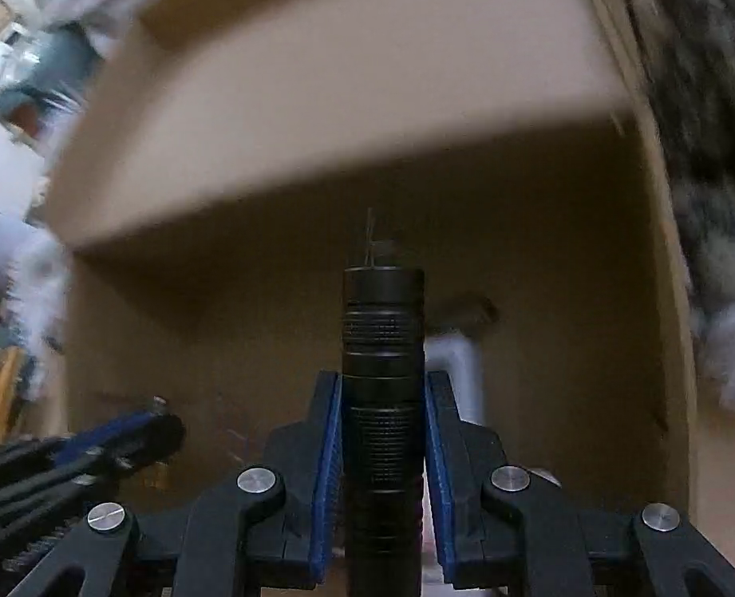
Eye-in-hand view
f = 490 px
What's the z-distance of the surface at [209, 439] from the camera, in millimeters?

Maybe 299 mm.

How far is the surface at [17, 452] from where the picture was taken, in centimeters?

Close to 17.7 cm.

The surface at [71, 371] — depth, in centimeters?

Its depth is about 23.2 cm.

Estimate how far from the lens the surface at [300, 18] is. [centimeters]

Roughly 22.8 cm from the viewpoint.

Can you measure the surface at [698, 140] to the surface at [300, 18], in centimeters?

About 21.5 cm.

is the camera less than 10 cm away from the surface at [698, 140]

no

